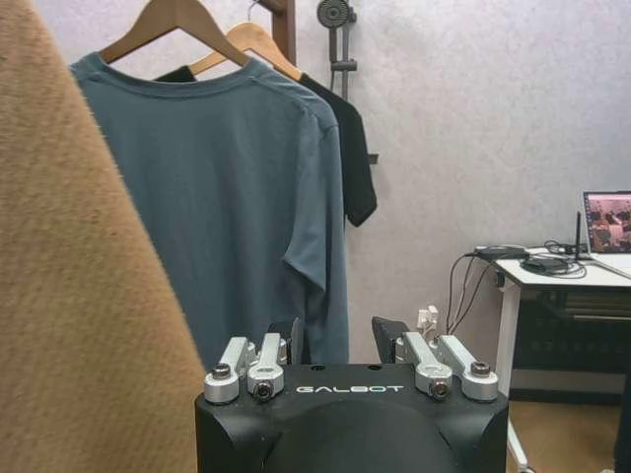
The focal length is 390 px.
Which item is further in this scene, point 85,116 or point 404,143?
point 404,143

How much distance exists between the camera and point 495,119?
1.60 metres

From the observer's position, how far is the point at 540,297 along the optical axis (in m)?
1.38

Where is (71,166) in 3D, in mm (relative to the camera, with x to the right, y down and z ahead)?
(-108, -33, 169)

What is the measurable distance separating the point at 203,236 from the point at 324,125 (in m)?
0.24

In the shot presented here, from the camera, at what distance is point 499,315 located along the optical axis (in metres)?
1.75

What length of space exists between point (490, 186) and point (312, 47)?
95.4cm

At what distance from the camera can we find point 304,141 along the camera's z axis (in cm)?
58.1

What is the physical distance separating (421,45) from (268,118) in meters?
1.28

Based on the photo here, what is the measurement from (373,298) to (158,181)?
1387 mm

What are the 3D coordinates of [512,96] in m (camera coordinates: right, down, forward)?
(0.794, -0.590, 1.581)

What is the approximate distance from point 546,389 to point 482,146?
46.72 inches

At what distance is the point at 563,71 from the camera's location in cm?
154.5

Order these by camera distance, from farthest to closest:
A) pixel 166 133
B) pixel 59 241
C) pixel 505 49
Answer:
pixel 505 49
pixel 166 133
pixel 59 241

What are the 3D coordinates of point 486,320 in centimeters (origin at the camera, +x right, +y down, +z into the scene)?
(76.8, 36.5, 176.6)

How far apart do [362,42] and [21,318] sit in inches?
66.80

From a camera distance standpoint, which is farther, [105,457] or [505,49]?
[505,49]

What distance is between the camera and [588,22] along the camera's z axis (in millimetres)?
1503

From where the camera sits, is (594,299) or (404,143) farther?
(404,143)

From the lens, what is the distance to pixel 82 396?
0.17m

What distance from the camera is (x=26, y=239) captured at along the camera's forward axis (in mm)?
157

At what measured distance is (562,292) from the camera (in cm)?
125.9

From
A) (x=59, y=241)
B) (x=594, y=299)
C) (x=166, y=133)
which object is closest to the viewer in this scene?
(x=59, y=241)
